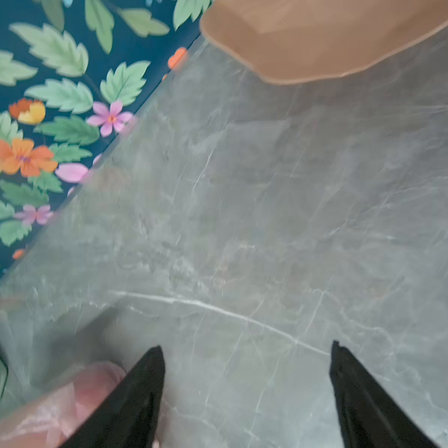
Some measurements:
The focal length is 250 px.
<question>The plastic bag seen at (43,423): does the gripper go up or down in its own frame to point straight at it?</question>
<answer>down</answer>
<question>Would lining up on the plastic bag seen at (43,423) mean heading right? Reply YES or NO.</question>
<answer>NO</answer>
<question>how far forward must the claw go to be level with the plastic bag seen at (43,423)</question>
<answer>0.071 metres</answer>
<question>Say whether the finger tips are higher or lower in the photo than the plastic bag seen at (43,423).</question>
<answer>higher</answer>
